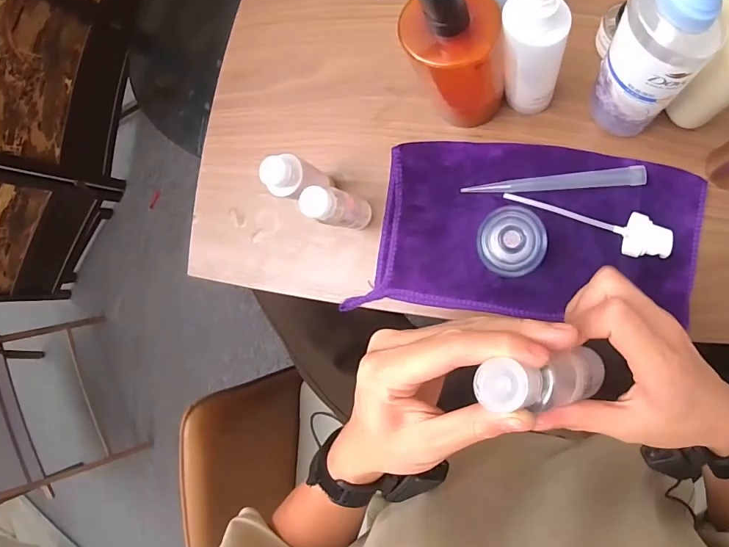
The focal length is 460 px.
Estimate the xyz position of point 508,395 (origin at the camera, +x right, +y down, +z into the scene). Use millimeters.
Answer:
(66, 59, 201)

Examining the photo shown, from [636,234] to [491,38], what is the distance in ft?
0.639

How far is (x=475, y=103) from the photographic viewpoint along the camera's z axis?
13.35 inches

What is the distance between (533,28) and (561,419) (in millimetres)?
234

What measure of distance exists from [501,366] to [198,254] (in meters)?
0.377

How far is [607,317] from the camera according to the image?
211mm

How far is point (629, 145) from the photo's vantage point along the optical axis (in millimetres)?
344

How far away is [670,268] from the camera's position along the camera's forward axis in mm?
318

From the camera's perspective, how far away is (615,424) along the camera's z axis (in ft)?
0.766

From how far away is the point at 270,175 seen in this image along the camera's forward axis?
13.25 inches

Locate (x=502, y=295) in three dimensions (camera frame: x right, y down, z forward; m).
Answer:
(0.117, 0.020, 0.374)

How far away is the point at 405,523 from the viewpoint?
0.296 meters

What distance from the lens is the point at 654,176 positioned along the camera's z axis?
1.074 ft

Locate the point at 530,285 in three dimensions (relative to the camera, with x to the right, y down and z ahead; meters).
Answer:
(0.141, 0.011, 0.368)

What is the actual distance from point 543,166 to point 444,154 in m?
0.088

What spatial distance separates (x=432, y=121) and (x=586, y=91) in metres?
0.145

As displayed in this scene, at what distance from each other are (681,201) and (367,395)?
31.1 cm

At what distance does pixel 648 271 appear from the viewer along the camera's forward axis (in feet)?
1.056
